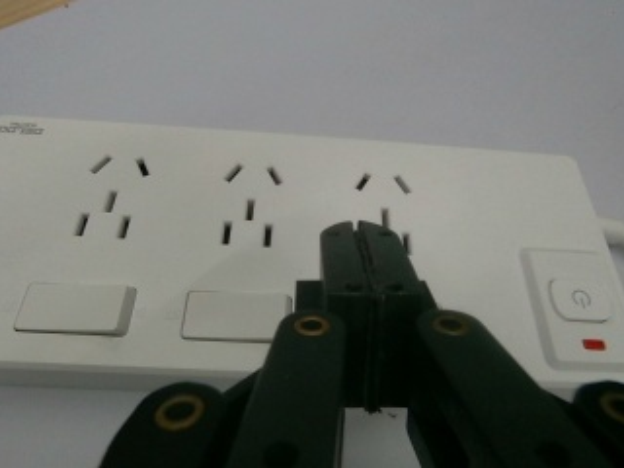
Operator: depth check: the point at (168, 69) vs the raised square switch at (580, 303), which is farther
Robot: The point at (168, 69)
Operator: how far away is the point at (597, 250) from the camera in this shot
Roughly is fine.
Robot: 6 inches
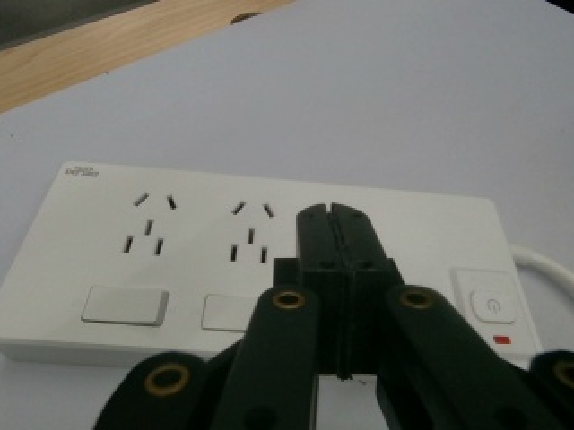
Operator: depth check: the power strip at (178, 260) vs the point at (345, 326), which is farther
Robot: The power strip at (178, 260)
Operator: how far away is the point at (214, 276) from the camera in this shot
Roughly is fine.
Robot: 6 inches
